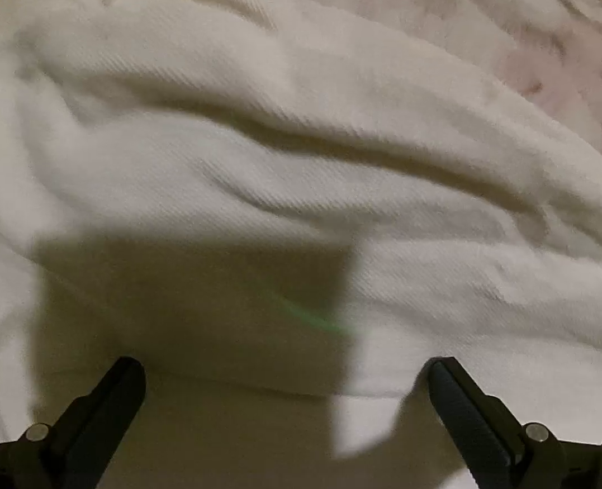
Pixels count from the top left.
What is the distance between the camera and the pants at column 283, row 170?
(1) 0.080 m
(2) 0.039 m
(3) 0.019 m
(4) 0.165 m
1
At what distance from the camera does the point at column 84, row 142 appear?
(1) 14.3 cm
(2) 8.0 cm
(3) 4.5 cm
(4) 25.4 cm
2
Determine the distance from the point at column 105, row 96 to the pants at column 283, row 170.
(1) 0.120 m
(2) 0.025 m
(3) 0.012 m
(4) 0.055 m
4
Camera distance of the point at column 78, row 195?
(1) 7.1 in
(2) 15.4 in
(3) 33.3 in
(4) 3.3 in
4
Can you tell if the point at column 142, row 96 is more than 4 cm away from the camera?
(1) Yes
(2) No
1
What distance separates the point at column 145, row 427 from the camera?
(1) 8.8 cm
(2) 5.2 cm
1
